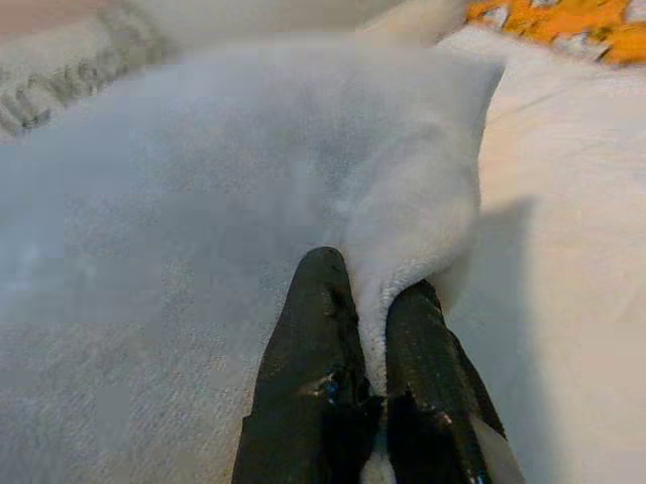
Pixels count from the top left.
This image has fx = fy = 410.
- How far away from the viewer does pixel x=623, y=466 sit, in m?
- 0.199 m.
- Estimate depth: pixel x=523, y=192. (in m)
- 0.390 m.
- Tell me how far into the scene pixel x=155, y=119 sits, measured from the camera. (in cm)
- 12.0 cm.
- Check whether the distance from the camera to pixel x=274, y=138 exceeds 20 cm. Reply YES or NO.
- NO.
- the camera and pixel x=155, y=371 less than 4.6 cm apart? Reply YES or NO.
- NO.
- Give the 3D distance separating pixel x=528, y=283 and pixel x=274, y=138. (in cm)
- 25.4 cm.
